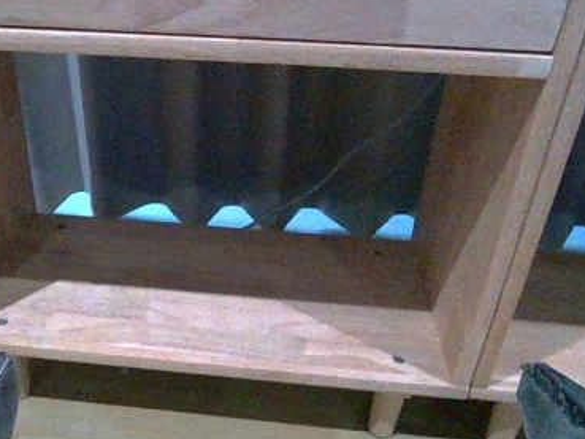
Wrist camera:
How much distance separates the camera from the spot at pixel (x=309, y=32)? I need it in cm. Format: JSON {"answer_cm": 47.6}
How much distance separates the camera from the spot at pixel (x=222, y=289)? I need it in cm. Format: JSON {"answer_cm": 77.8}
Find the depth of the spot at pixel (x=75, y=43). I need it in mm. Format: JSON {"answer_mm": 474}
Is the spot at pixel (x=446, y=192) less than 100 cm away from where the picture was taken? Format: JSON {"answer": true}
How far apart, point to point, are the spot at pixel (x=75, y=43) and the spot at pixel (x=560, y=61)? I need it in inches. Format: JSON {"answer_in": 14.2}
